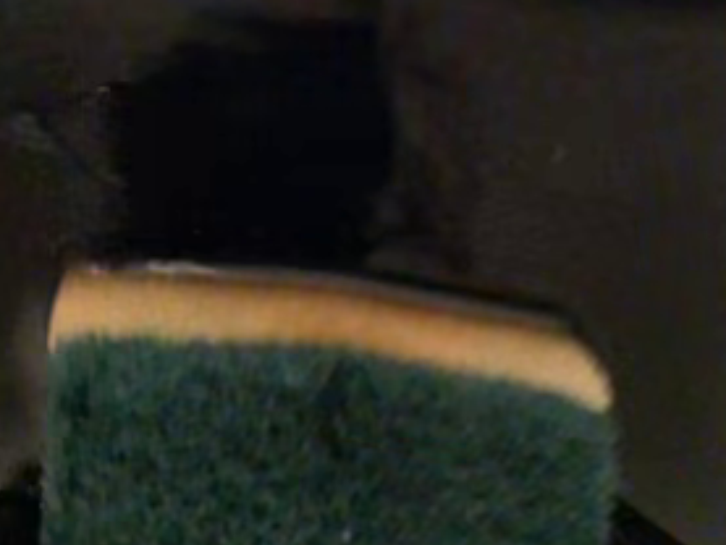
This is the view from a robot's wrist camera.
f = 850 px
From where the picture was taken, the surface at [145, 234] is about 0.096 metres away.
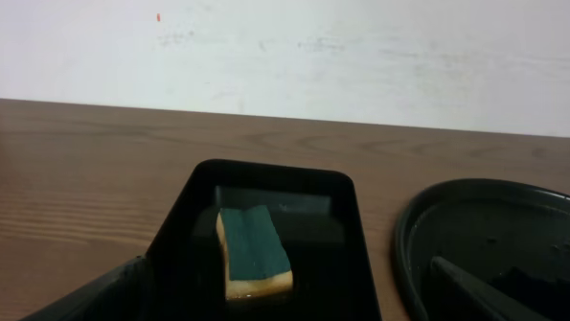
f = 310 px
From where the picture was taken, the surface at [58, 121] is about 0.538 metres away.
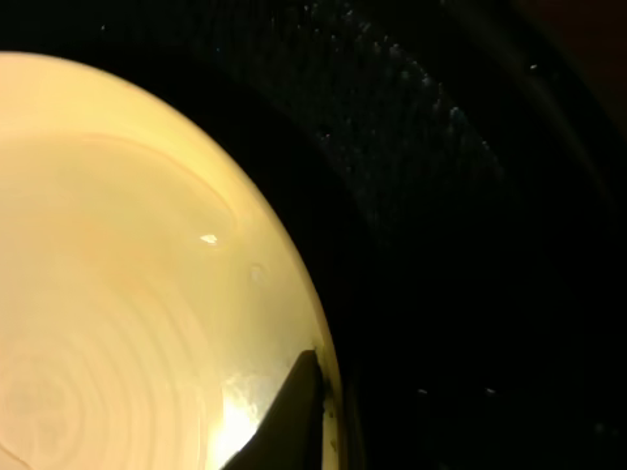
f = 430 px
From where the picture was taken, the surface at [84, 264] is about 0.117 metres away.
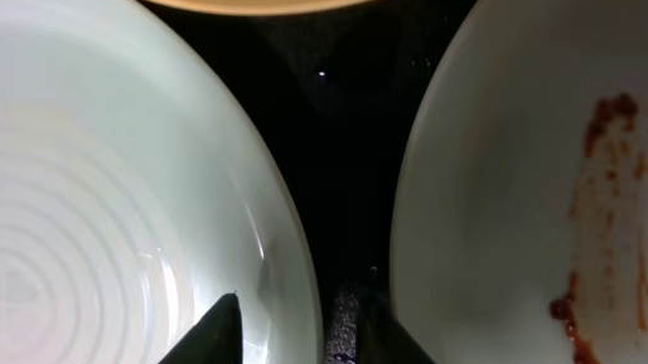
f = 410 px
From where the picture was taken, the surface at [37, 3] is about 0.091 metres away.
